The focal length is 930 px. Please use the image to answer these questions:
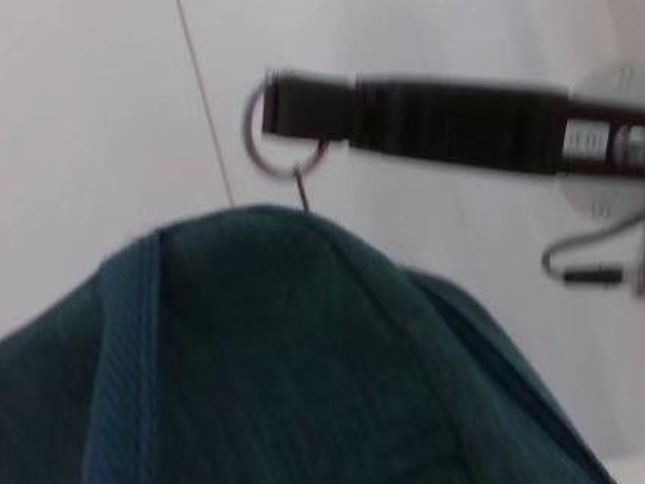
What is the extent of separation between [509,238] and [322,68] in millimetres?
351

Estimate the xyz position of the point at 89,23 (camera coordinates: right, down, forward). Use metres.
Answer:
(-0.150, -0.141, 0.621)

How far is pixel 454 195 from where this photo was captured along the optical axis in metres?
0.979

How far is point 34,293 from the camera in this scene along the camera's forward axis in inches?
21.12

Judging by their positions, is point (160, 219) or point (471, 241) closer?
point (160, 219)

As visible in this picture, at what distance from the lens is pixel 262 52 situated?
0.764m

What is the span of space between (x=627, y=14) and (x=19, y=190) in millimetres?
1298

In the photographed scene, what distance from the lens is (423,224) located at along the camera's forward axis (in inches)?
35.90

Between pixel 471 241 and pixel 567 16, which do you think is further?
pixel 567 16

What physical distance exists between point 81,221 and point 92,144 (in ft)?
0.176

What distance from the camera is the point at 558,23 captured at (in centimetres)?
136.2

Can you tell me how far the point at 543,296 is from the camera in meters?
1.107

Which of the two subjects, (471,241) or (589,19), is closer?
(471,241)

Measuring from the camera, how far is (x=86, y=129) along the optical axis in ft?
1.958

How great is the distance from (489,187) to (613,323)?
0.357 metres

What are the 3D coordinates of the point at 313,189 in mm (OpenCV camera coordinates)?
(-8, -44, 778)

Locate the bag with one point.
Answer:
[294, 458]

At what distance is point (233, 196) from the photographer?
27.39 inches
